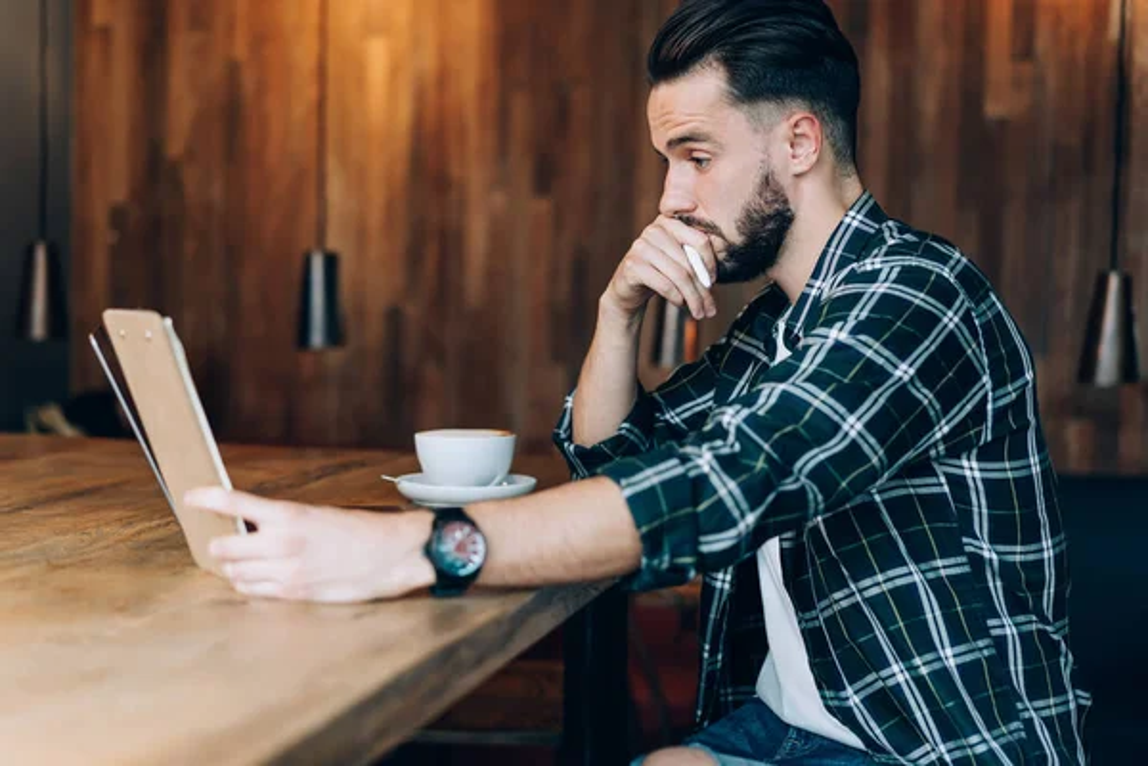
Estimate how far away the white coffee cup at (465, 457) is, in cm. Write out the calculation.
Opposite edges: (416, 457), (513, 457)
Actual span ≈ 10.9 cm
Span in pixels = 513 − 416 = 97 px
Focal length ≈ 1290 px
Distance = focal length × actual span / span in pixels = 1290 × 10.9 / 97 = 145.0 cm
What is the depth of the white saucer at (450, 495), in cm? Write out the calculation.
Opposite edges: (383, 479), (536, 481)
Actual span ≈ 16.7 cm
Span in pixels = √((536 − 383)² + (481 − 479)²) = 153 px
Distance = focal length × actual span / span in pixels = 1290 × 16.7 / 153 = 140.8 cm
